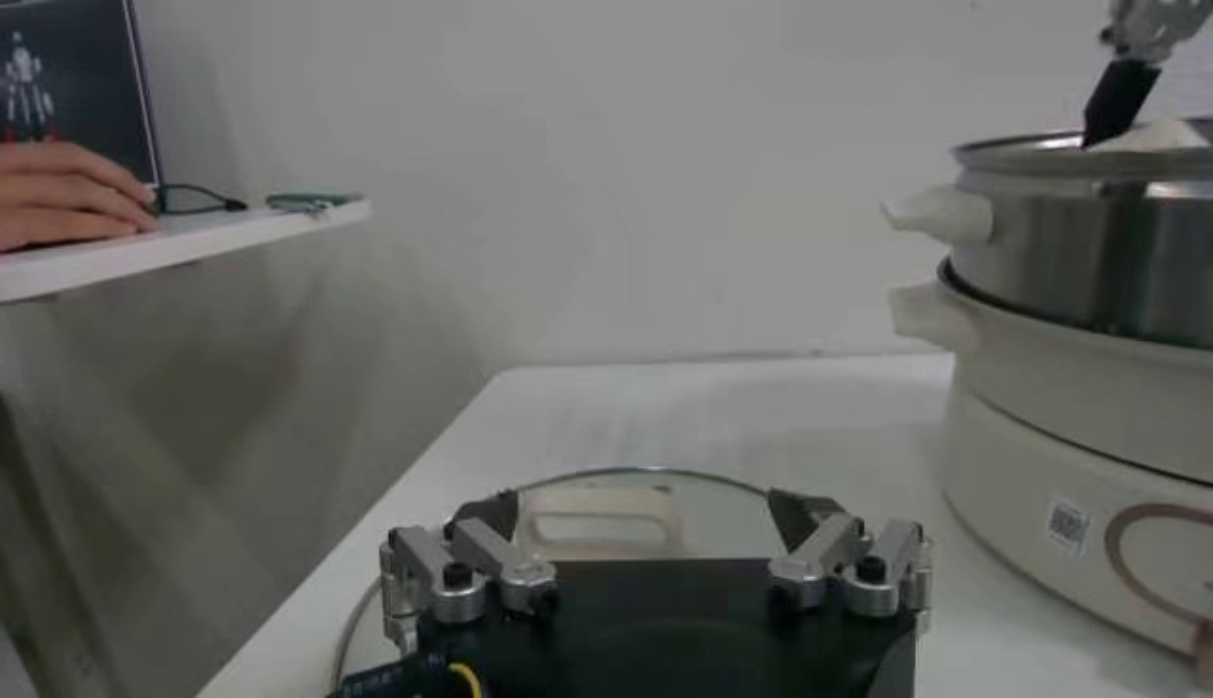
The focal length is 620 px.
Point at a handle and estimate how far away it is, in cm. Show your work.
Location: (933, 319)
Endpoints: (928, 340), (943, 293)
Size in the image = √((943 - 928)² + (340 - 293)²) = 49 px
Physical size ≈ 2.8 cm
Distance from the camera = focal length × physical size / size in the image = 620 × 2.8 / 49 = 35.4 cm
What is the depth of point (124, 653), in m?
1.00
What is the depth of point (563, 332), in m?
0.72
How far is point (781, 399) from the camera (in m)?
0.58
